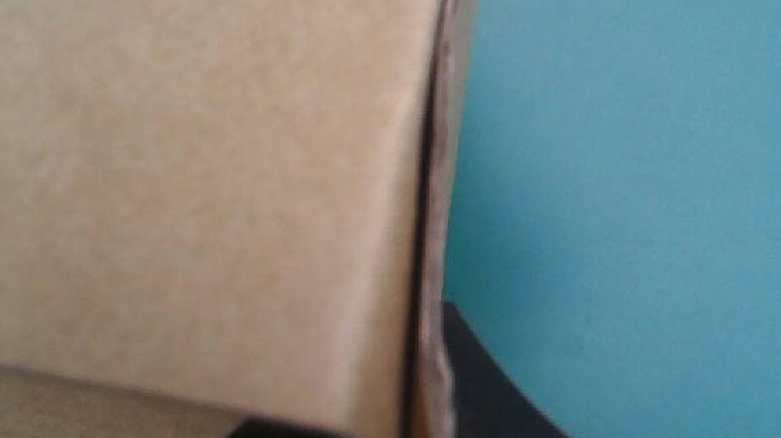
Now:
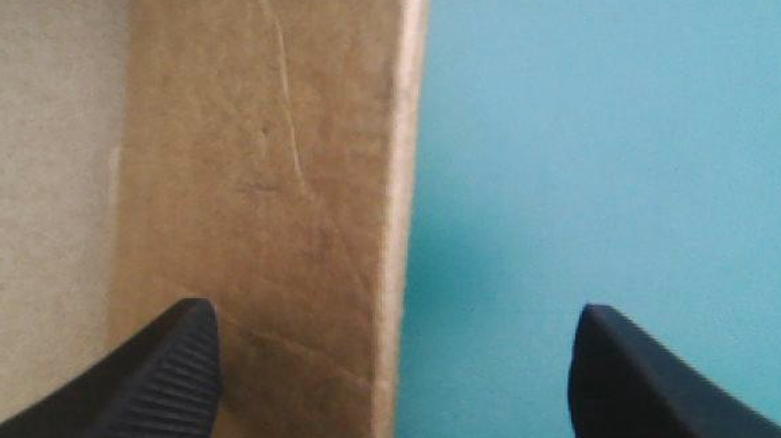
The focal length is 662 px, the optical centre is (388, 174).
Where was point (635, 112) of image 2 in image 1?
[768, 83]
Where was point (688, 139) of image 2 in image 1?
out of view
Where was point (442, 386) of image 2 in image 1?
[578, 292]
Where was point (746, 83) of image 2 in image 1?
out of view
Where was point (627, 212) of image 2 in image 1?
[753, 167]
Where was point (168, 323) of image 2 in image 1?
on the gripper
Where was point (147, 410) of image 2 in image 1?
on the gripper
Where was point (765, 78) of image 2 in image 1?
out of view
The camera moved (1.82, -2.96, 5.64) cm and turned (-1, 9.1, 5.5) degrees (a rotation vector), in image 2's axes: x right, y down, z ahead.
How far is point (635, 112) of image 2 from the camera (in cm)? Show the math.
In image 1: (768, 83)
Lens distortion: small
With the camera's turn undone = (768, 83) rotated by (1, -9.1, -5.5) degrees = (630, 49)
Disparity in y = 49 - 112 = -63 px
Pixels from centre = 49 - 174 = -125 px
Depth = (focal length * move down - pixels from centre * move ahead) / disparity = (662 * (-2.96) - (-125) * 5.64) / (-63) = (-1959.52 - (-705)) / (-63) = -1254.52 / (-63) = 19.9 cm
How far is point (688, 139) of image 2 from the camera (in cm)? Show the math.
In image 1: out of view, so can't triangulate
Depth ~ 20.6 cm
